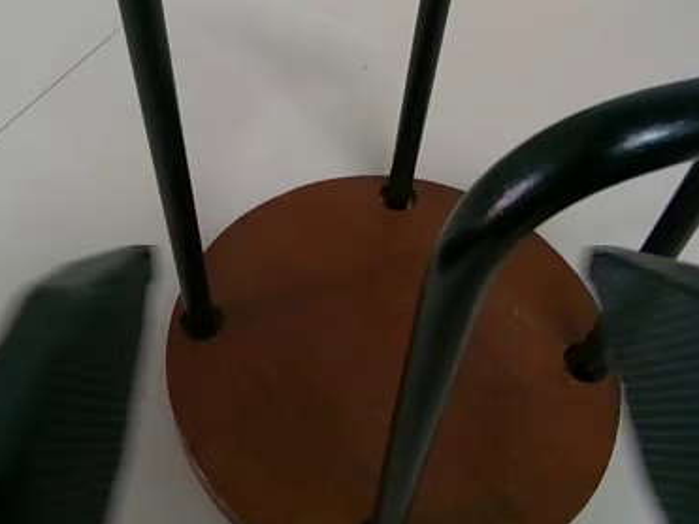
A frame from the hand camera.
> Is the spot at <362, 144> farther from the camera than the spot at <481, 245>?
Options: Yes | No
Yes
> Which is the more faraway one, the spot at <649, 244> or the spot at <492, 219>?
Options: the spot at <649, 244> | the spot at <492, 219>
the spot at <649, 244>
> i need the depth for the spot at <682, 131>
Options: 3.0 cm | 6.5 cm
6.5 cm
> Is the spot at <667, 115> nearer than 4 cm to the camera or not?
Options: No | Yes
No
